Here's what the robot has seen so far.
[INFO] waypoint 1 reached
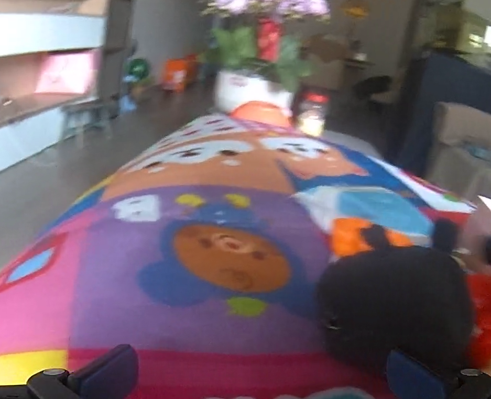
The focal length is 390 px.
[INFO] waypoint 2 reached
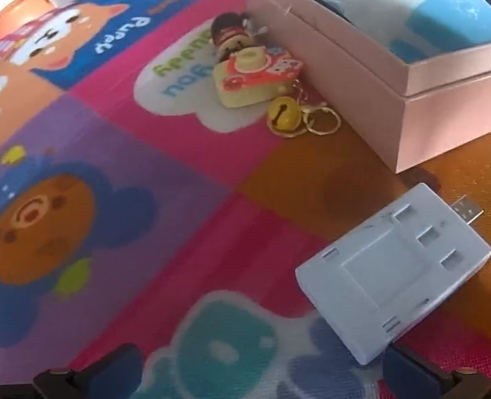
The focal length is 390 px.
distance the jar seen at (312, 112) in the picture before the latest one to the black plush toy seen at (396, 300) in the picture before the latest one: 118.3 centimetres
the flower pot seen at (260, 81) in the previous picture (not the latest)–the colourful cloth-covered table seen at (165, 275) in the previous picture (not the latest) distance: 105.0 centimetres
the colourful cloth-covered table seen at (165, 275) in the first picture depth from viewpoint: 23.1 centimetres
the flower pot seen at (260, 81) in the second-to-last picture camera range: 119.0 centimetres
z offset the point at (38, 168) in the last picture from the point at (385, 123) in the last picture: 7.1 centimetres
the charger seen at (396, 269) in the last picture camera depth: 14.9 centimetres
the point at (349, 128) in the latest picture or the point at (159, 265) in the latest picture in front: the point at (159, 265) in the latest picture
